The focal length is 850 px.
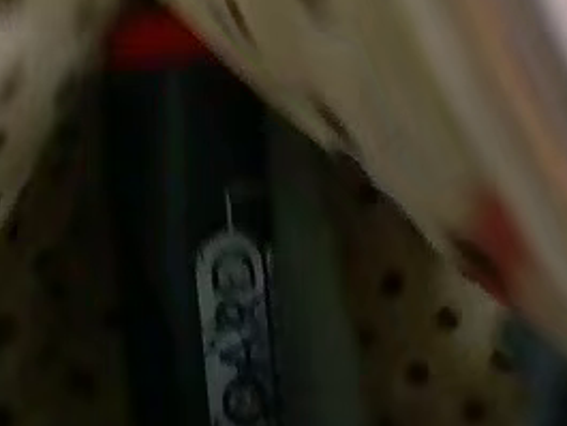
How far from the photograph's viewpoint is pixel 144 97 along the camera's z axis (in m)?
0.095

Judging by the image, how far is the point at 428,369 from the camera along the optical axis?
0.382 ft

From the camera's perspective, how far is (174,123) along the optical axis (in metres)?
0.095

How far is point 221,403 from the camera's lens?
0.098m

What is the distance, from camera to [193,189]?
0.315ft

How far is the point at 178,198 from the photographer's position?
0.095 m

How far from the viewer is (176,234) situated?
0.096 metres

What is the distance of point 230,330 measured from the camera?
0.098m

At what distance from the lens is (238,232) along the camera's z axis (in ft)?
0.323
